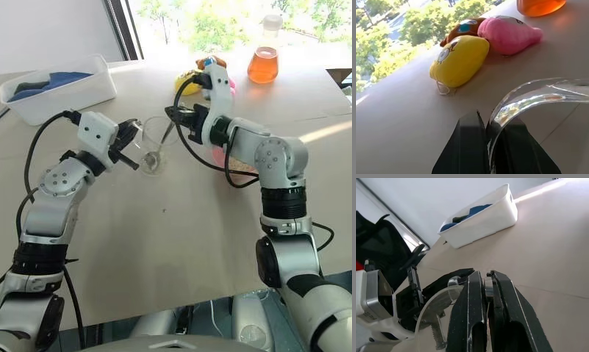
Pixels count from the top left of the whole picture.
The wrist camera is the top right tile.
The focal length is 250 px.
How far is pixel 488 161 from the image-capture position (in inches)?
2.66

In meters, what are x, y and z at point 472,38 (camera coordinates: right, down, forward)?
(0.000, -0.069, 0.355)

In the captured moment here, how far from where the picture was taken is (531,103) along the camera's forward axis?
9.0 centimetres

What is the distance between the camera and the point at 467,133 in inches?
2.99

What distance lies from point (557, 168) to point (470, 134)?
26 mm

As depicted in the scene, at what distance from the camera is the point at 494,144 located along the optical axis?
0.263 ft

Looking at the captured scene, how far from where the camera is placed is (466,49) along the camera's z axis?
0.345 meters

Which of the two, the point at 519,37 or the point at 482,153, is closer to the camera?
the point at 482,153

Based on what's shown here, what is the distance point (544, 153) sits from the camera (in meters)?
0.071

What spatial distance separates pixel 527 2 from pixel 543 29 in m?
0.073

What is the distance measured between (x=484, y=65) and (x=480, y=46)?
3.7cm

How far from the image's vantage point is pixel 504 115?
8.4 centimetres

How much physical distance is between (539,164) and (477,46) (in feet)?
0.965

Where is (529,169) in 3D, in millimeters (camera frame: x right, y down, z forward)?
(15, 22, 65)

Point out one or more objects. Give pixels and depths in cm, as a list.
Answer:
- pink toy (507, 34): 36.0 cm

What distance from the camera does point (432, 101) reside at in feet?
1.152
